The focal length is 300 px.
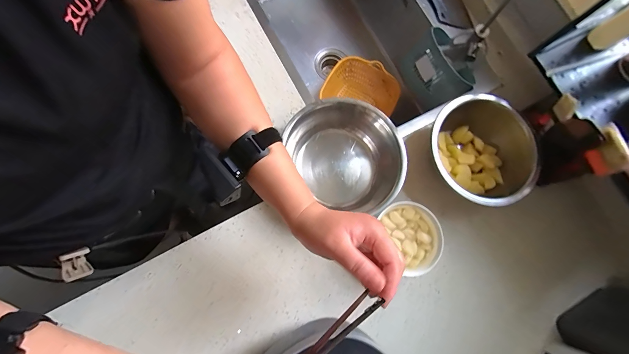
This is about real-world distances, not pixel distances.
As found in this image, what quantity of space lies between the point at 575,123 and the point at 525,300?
0.372 m

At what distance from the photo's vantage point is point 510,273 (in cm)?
64.6

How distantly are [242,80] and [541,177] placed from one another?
628mm

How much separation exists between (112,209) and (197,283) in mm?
291

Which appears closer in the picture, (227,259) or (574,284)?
(227,259)

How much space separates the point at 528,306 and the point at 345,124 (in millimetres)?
542

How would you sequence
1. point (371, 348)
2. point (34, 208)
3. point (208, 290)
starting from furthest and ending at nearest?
point (208, 290), point (371, 348), point (34, 208)

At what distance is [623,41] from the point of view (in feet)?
1.837

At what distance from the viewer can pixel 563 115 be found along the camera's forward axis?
0.531 m

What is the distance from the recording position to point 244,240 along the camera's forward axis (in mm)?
570

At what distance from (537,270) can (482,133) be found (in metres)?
0.319

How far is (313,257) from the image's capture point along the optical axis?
22.78 inches

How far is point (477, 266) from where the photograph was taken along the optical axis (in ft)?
2.151

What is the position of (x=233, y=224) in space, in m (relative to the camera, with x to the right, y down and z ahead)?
(-0.157, 0.091, 0.572)

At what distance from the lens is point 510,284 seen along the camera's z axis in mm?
642

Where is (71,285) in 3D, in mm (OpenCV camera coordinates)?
(-423, 189, 515)

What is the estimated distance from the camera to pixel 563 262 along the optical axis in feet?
2.085

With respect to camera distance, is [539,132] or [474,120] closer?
[539,132]

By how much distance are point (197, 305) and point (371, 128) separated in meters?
0.479

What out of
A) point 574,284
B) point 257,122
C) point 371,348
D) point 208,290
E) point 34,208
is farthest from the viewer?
point 574,284

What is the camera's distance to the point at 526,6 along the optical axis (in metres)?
0.628

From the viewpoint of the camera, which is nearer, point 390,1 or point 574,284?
point 574,284

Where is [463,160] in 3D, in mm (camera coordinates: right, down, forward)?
(309, -35, 614)
